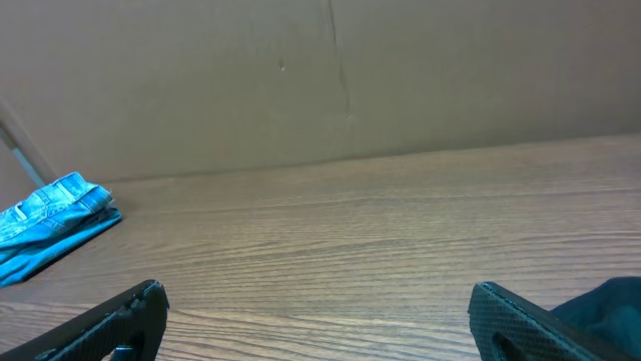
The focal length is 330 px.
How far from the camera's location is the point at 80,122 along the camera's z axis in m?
0.743

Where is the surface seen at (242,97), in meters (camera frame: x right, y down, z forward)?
(-0.141, -0.154, 0.615)

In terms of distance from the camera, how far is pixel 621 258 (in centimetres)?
30.2

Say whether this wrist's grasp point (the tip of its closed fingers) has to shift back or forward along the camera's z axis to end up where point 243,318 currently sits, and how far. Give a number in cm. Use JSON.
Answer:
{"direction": "forward", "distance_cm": 24.0}

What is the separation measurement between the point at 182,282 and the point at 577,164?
0.560 metres

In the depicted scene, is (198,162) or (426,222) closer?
(426,222)

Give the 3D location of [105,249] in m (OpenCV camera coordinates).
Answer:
(-0.345, 0.114, 0.525)

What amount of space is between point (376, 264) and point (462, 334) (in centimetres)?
11.6

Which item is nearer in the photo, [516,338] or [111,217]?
[516,338]

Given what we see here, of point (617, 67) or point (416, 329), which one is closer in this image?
point (416, 329)

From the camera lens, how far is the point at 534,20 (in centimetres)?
46.1

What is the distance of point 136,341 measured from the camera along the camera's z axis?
0.081 meters

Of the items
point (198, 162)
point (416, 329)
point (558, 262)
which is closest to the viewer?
point (416, 329)

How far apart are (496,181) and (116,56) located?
708 millimetres

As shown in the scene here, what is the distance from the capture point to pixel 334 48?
533 mm

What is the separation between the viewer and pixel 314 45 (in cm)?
53.6

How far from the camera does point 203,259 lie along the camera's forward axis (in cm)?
44.3

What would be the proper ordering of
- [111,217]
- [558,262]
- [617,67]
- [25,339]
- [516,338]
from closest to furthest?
1. [516,338]
2. [558,262]
3. [25,339]
4. [617,67]
5. [111,217]

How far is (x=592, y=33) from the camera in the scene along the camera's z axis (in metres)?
0.457

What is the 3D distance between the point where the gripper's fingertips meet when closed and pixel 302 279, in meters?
0.285

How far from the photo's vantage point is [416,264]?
1.154ft

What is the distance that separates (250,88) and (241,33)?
0.095m

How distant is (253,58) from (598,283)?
21.62 inches

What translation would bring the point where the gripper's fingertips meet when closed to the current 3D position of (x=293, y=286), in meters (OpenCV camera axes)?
(-0.026, 0.084, 0.266)

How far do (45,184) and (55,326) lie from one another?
0.707 m

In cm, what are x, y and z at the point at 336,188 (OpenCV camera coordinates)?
(3.1, 1.5, 54.9)

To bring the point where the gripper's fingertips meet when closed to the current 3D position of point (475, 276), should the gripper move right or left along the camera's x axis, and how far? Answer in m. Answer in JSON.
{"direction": "right", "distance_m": 0.156}
